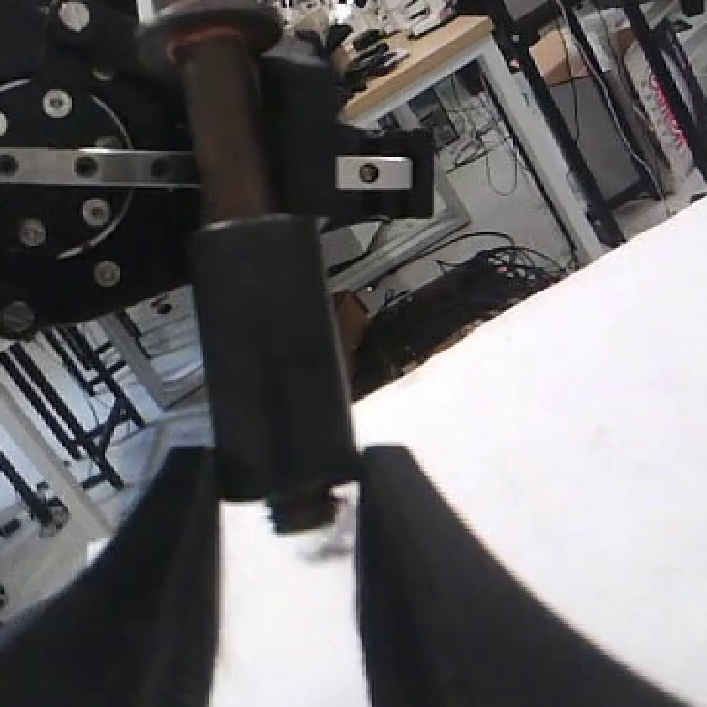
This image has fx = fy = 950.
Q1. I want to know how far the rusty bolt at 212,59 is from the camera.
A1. I'd estimate 129 millimetres.

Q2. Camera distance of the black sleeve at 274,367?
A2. Looks like 114 millimetres.

